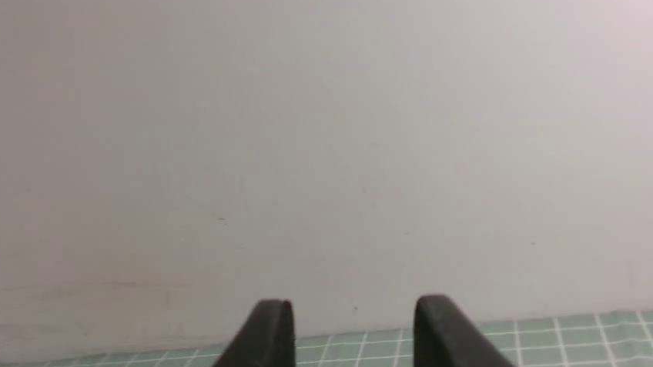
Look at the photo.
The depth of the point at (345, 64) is 84 centimetres.
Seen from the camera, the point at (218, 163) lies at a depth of 91 centimetres.
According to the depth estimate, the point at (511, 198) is 86 centimetres from the camera.
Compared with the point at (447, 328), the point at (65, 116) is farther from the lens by 83 centimetres.
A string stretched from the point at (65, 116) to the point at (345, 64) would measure 39 centimetres.
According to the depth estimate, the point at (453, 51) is 81 centimetres from the camera.
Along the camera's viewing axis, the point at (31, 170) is 97 centimetres out.
